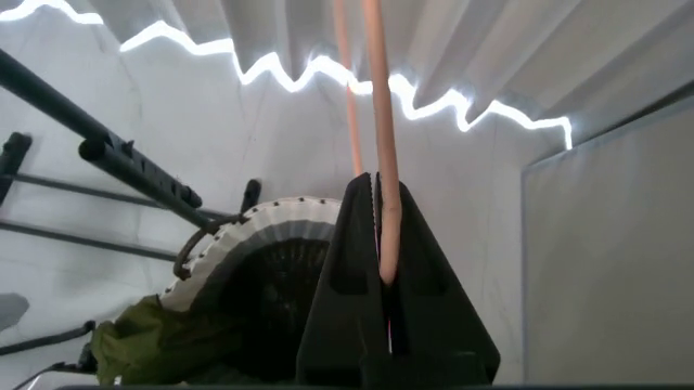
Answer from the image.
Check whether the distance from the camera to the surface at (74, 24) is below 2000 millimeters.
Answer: Yes.
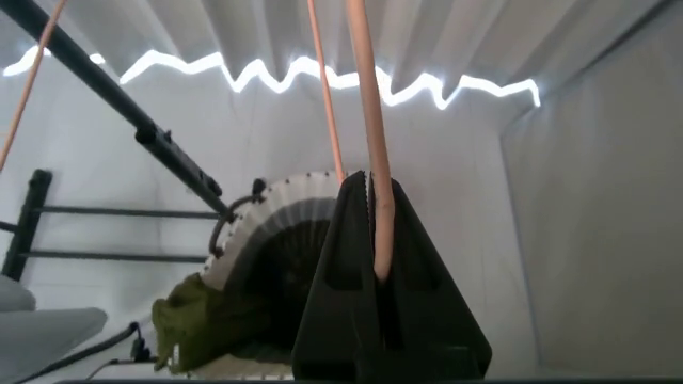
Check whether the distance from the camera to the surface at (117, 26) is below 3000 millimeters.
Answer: Yes.
